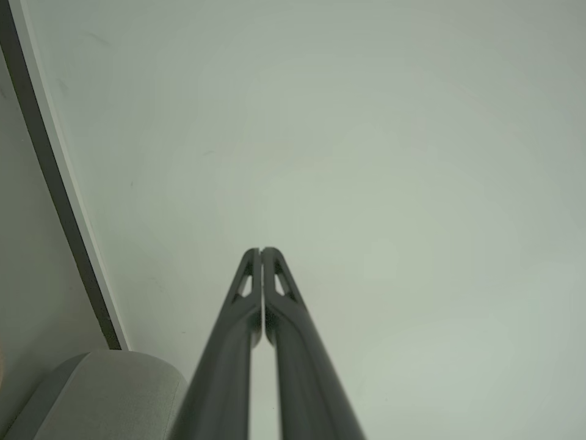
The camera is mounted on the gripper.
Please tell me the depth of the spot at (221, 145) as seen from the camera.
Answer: 24.0 in
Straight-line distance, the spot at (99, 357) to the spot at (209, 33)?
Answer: 27.4 in
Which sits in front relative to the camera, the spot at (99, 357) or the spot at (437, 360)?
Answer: the spot at (99, 357)
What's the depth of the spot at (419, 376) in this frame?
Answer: 39.9 in
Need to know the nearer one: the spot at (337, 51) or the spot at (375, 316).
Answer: the spot at (337, 51)
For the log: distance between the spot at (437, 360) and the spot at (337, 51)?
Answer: 36.9 in
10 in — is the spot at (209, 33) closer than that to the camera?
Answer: no
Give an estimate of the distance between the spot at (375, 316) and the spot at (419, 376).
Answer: 13.4 in
